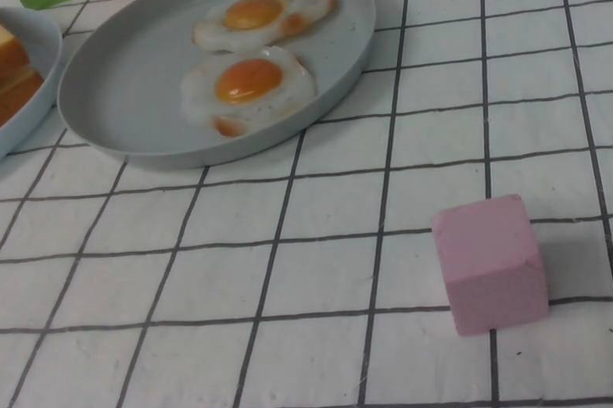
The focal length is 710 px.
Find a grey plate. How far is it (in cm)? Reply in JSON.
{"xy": [130, 64], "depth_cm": 44.3}
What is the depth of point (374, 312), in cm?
28.4
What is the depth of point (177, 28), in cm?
46.5
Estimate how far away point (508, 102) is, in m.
0.36
